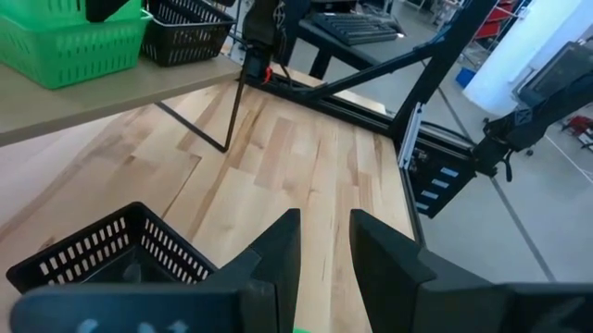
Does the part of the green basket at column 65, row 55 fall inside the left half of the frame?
Yes.
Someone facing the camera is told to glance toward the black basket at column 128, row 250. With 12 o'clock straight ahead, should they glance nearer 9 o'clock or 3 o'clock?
3 o'clock.
